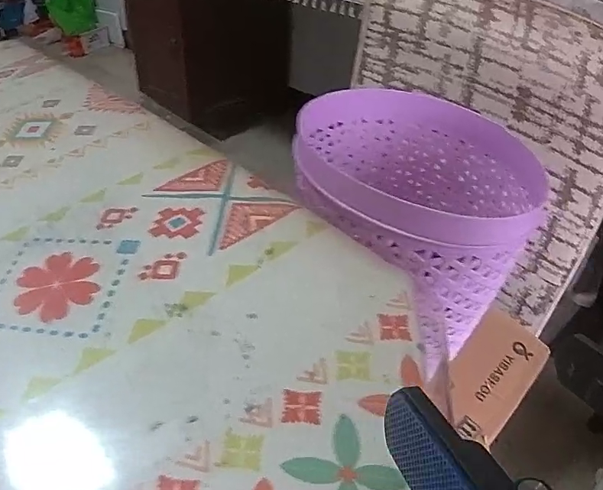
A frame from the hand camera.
what is distance of the point at (546, 329) to the camera
Use a full sentence.
The distance between the lens and the point at (546, 329) is 110.6 cm.
Which object lies further away from the lens, the point at (458, 68) or the point at (205, 29)? Use a full sentence.
Between the point at (458, 68) and the point at (205, 29), the greater distance from the camera belongs to the point at (205, 29).
From the camera's point of view, is the point at (122, 486) or the point at (179, 306) farther away? Use a full sentence.
Given the point at (179, 306) and the point at (122, 486), the farther one from the lens is the point at (179, 306).
In terms of depth, which comes first from the camera: the point at (17, 470) or the point at (4, 239)? Use a full sentence.
Of the two, the point at (17, 470) and the point at (4, 239), the one nearest the camera is the point at (17, 470).
What is the direct line distance between the point at (458, 68) and the point at (179, 306)? Use a full sentence.
distance from the point at (458, 68) to the point at (179, 306) is roughly 50.9 cm
If I drew a straight line from the point at (122, 486) to the point at (205, 29), how long would it be? Use a full sentence.
distance from the point at (122, 486) to the point at (205, 29) is roughly 160.6 cm
